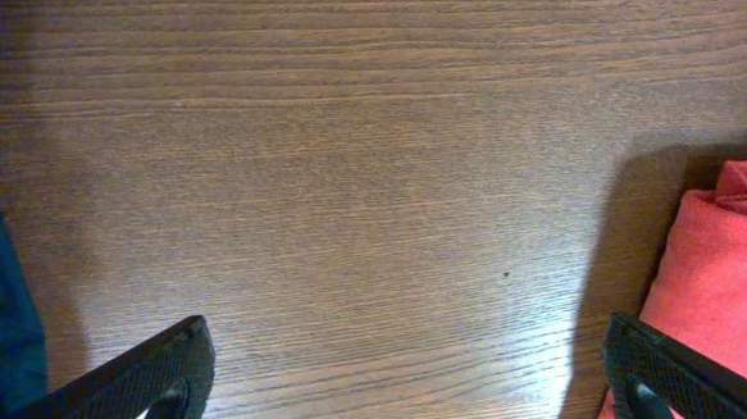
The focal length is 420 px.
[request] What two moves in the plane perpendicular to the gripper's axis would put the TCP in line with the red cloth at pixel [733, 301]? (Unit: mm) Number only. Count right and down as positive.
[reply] (157, 65)
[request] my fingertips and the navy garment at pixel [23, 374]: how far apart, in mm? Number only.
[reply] 217
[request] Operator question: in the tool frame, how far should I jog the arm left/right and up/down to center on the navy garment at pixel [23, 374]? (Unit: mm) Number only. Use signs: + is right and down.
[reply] (-184, 94)
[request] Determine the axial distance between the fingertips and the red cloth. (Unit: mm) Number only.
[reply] 85
